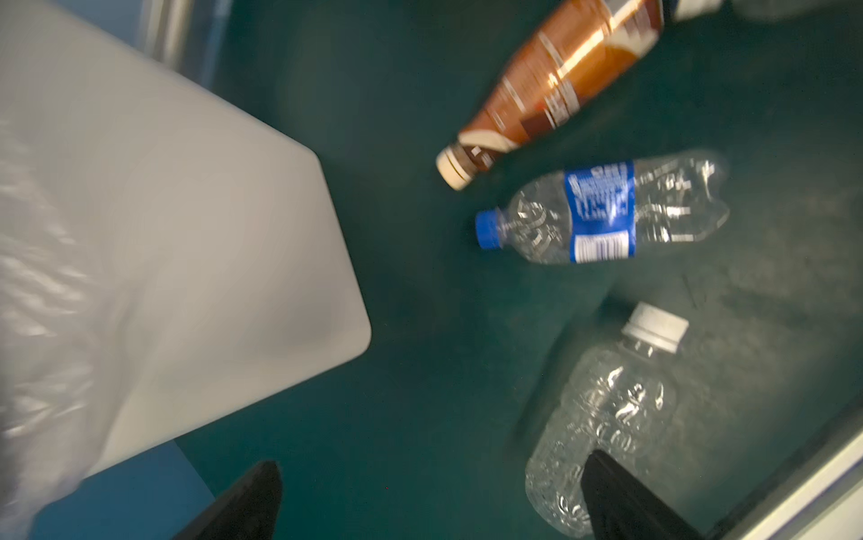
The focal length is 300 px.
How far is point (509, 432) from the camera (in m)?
0.292
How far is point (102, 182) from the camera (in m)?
0.150
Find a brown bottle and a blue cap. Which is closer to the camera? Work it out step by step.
Brown bottle: at (594, 36), depth ≈ 19.4 cm
Blue cap: at (487, 218), depth ≈ 25.8 cm
Comparison: 19.4 < 25.8
Closer to the camera: brown bottle
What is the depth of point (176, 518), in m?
0.465
